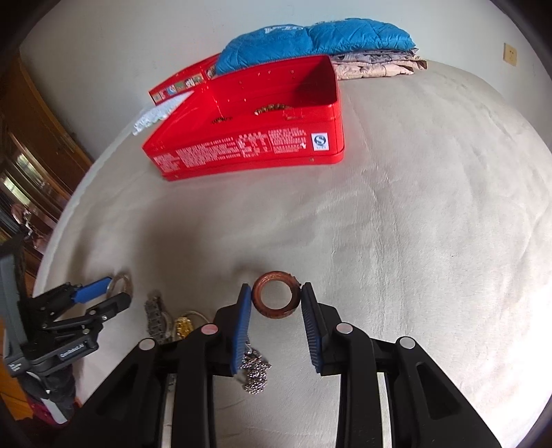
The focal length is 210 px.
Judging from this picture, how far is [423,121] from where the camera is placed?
0.212 m

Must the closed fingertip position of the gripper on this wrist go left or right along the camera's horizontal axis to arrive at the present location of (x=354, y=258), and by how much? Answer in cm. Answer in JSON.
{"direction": "right", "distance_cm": 5.8}

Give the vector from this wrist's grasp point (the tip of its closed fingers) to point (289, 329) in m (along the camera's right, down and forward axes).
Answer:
(0.009, 0.030, 0.008)

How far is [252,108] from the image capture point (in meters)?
0.332

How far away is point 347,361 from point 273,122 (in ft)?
0.618

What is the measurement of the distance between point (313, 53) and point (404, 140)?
304 millimetres

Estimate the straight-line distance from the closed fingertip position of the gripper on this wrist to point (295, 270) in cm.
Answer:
3.5

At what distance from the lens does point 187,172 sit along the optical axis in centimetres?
25.2

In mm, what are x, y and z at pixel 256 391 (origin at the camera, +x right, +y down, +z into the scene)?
(-14, 110, 118)

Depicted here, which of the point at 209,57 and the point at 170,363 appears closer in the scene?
the point at 170,363

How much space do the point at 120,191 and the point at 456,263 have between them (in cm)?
49.7

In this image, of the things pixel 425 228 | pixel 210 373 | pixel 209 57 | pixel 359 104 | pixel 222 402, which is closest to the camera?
pixel 210 373

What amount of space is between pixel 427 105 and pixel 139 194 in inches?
19.45

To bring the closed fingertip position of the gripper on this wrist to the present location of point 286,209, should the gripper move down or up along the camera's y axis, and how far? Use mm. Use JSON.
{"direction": "up", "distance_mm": 59}

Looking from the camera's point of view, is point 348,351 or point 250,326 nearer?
point 348,351

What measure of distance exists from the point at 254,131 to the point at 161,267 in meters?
0.167

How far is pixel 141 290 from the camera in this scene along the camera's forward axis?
0.188 m

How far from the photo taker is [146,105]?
0.759 meters

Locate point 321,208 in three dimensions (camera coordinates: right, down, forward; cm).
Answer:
(4.0, -2.3, 18.2)

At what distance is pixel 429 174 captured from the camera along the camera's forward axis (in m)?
0.169

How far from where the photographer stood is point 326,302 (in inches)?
5.54

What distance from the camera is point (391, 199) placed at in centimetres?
16.7

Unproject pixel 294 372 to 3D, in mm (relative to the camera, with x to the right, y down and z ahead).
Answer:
(13, 93, 121)

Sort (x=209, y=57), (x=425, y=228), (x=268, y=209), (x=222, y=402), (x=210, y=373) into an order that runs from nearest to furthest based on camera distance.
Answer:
(x=210, y=373), (x=222, y=402), (x=425, y=228), (x=268, y=209), (x=209, y=57)

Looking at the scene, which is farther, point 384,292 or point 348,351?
point 384,292

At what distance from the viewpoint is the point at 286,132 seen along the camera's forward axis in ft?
0.601

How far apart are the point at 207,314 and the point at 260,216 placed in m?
0.098
